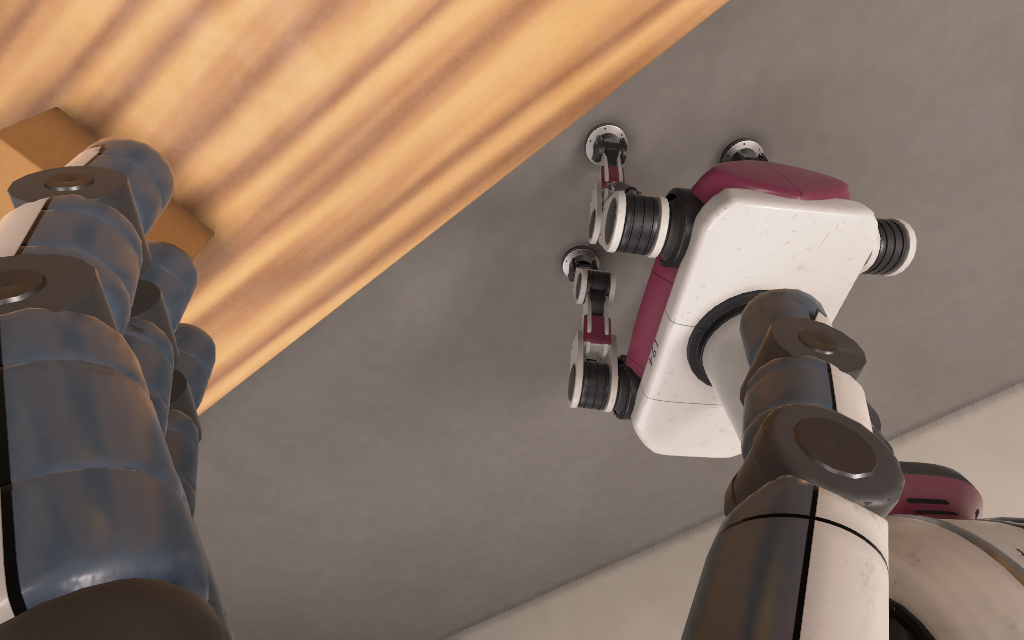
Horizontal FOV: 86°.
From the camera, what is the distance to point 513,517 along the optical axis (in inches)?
80.41

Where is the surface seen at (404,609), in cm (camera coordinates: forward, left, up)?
(239.2, 46.7, -125.7)

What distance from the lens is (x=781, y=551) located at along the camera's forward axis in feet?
0.238

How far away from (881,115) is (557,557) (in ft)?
6.002

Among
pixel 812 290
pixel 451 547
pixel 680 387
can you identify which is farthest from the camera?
pixel 451 547

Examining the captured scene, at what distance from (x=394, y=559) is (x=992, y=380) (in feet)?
7.072

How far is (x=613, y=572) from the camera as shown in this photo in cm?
222.1

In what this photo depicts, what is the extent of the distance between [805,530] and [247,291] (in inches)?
24.60

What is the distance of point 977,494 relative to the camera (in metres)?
0.557

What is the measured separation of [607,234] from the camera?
0.857 meters

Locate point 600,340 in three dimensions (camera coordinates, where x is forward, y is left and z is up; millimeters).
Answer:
(1053, -169, -39)

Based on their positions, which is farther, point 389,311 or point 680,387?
point 389,311

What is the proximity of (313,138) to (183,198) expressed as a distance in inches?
5.85

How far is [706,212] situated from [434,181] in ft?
1.387

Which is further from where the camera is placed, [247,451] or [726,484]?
[726,484]

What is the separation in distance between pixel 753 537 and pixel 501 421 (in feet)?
5.576

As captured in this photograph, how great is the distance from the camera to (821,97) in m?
1.209

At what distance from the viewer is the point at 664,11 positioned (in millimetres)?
461

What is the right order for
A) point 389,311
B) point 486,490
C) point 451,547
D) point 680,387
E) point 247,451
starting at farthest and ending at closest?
point 451,547, point 486,490, point 247,451, point 389,311, point 680,387

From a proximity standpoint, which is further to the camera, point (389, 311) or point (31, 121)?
point (389, 311)

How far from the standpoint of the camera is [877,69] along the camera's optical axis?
1179 millimetres

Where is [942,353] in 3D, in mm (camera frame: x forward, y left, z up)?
(1656, -1294, -101)

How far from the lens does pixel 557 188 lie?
1.306 metres
